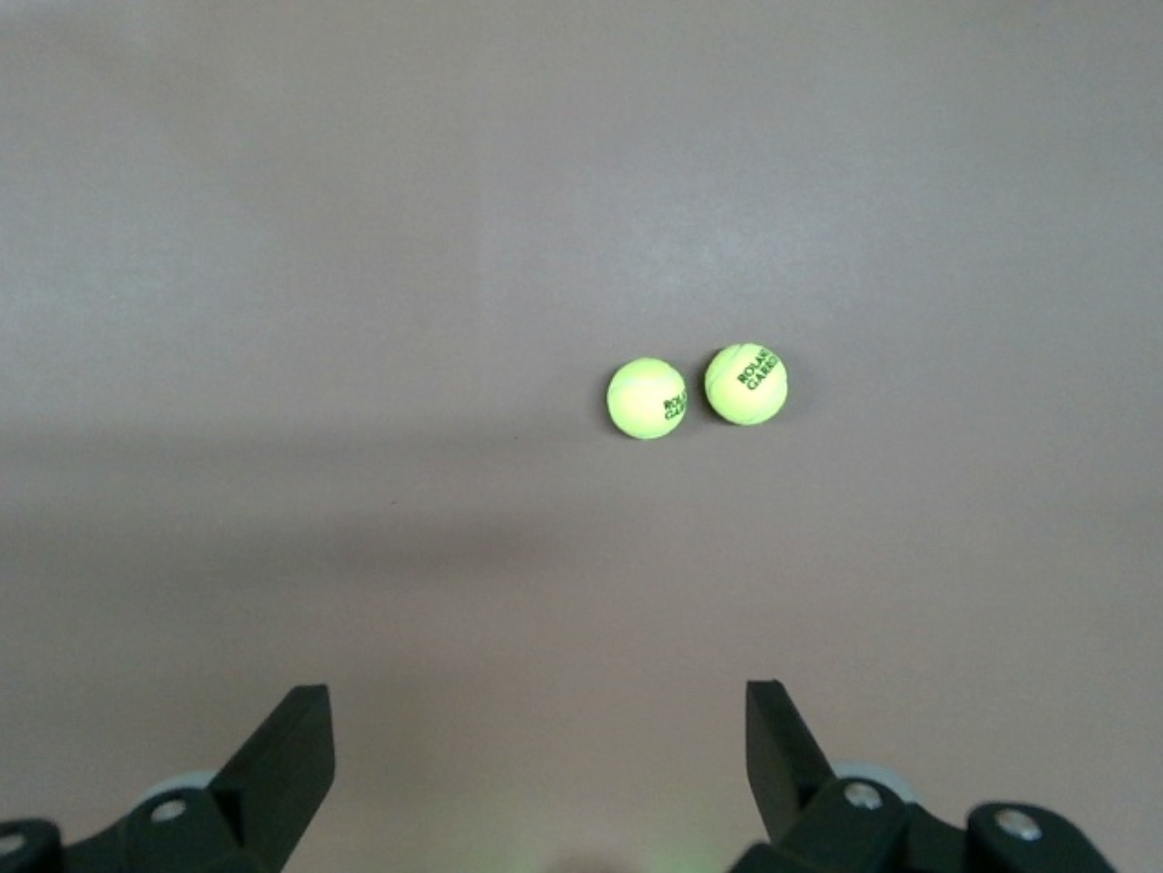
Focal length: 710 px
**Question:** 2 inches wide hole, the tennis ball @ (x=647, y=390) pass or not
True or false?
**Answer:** false

